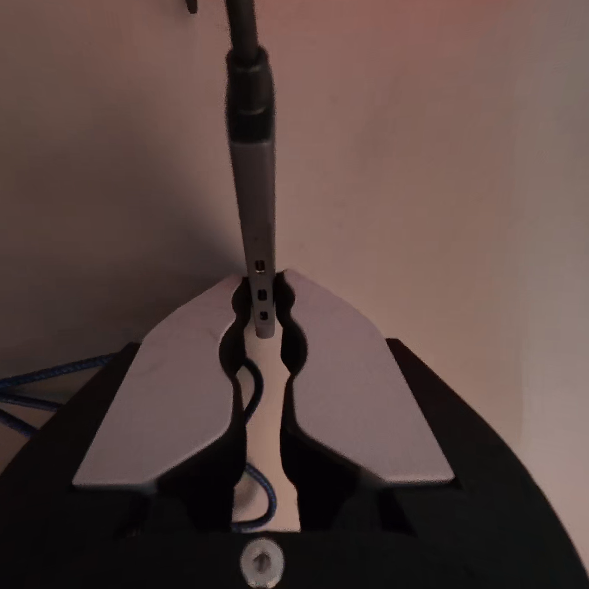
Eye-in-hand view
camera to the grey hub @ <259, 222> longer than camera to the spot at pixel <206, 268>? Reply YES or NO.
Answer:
NO
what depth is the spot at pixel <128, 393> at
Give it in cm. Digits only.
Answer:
7.8
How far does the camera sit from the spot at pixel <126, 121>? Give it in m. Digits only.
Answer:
0.149
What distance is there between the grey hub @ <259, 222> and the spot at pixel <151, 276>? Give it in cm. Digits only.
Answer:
8.1
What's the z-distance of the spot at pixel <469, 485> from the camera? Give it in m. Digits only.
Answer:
0.065
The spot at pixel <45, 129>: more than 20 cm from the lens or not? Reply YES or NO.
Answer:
NO
